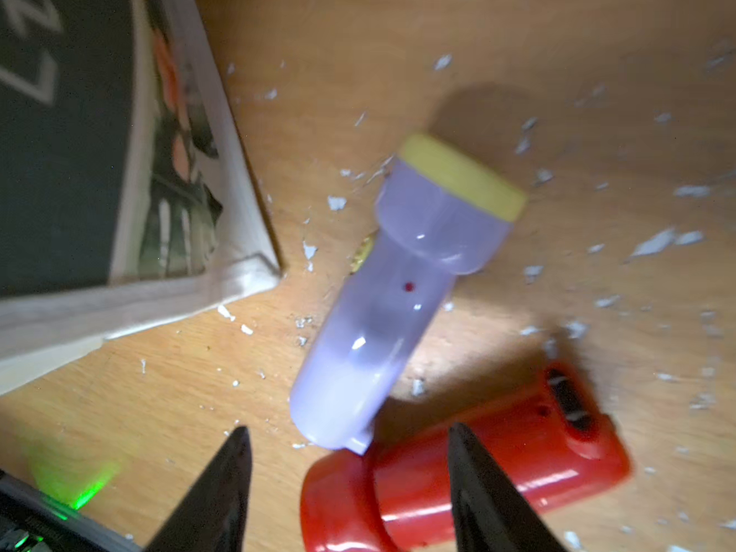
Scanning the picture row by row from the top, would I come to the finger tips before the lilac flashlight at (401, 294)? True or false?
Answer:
false
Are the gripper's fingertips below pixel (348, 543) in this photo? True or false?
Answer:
false
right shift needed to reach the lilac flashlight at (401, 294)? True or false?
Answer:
true
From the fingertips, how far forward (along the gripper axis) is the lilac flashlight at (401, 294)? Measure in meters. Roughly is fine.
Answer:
0.04 meters
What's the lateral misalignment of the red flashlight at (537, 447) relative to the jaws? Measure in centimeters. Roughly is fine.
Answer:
right: 6 centimeters
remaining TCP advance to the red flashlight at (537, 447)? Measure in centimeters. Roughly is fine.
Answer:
2 centimeters
